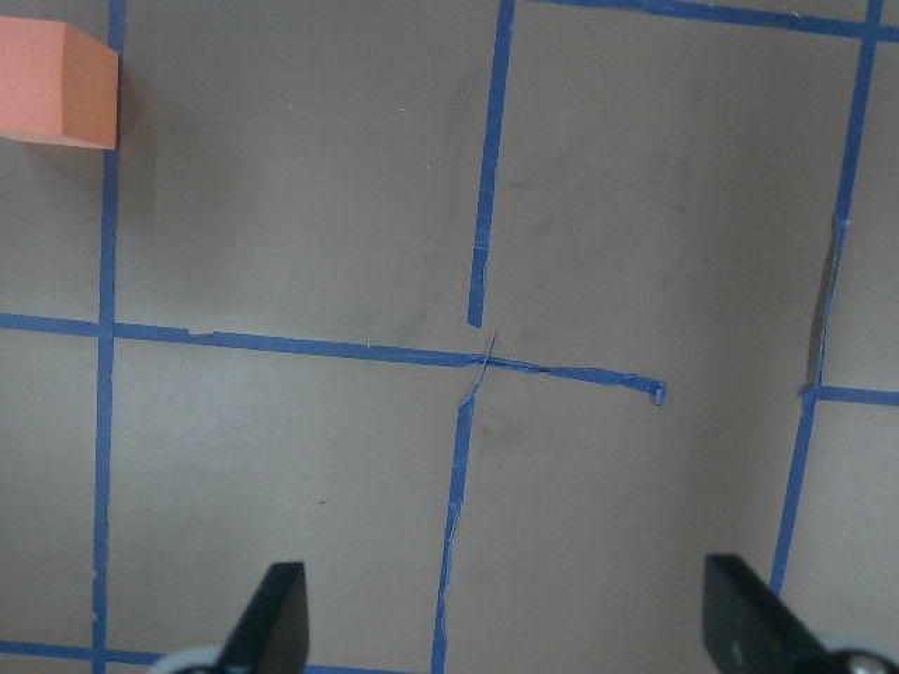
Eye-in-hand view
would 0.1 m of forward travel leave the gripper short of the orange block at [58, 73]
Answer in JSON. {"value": true}
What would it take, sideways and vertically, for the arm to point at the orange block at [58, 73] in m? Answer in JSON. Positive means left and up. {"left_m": 0.230, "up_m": 0.182}
